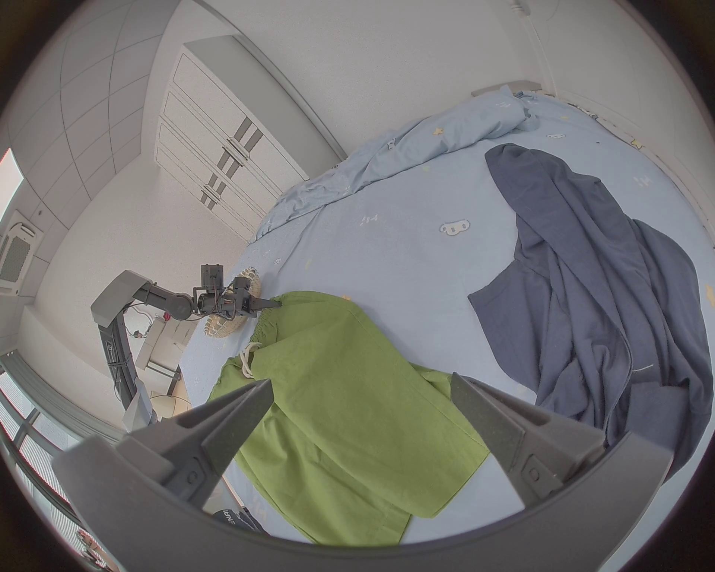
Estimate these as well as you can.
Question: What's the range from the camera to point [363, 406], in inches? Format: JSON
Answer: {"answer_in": 7.9}

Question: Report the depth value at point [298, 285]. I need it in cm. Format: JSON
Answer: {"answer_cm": 48.0}

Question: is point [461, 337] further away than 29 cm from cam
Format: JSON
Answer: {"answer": false}

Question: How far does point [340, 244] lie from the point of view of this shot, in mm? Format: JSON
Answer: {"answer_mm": 478}

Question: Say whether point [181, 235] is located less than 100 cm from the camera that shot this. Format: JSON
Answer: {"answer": false}

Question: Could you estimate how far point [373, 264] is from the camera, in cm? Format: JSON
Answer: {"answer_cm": 36.0}

